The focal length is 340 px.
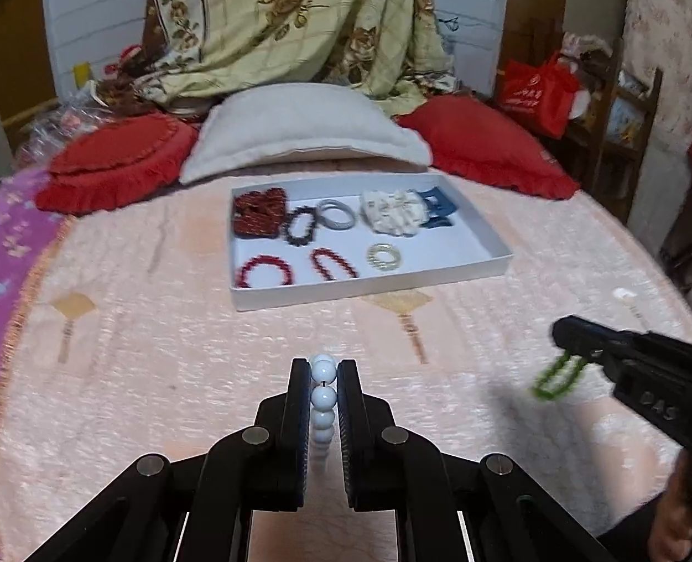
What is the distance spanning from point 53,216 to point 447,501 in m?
0.72

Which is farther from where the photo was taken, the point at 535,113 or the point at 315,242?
the point at 535,113

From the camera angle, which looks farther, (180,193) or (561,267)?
(180,193)

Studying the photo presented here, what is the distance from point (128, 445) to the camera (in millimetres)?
219

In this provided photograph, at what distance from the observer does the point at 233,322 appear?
327mm

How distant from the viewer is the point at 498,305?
370 millimetres

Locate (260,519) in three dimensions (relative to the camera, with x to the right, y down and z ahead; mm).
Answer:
(-59, 173, 198)

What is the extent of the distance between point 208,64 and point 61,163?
566 mm

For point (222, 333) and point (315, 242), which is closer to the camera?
point (222, 333)

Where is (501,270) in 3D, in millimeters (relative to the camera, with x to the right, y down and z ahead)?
(199, -15, 403)

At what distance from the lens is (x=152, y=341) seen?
0.981 ft

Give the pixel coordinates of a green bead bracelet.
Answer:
[558,379]

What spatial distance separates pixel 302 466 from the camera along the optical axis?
73 mm

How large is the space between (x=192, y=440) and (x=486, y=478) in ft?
0.81

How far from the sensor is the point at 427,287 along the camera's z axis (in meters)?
0.38

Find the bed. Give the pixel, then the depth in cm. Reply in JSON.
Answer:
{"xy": [160, 349], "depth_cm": 29.3}

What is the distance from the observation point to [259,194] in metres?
0.46

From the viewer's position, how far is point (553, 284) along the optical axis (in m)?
0.41

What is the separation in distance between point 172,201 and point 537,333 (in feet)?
1.76
